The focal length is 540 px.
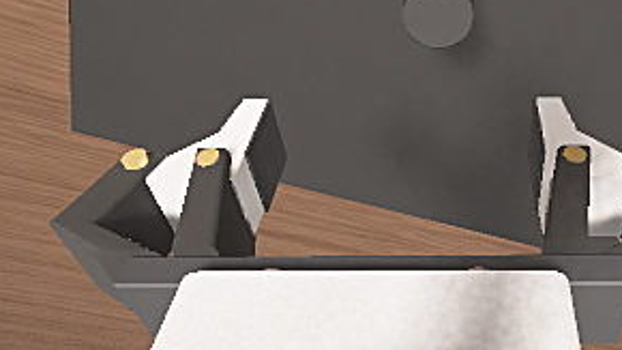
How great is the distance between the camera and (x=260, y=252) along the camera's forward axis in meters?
1.70

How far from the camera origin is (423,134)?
1.214 ft

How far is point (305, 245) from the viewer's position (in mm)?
1644

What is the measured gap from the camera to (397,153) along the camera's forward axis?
38.8 cm

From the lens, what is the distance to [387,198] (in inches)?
16.76
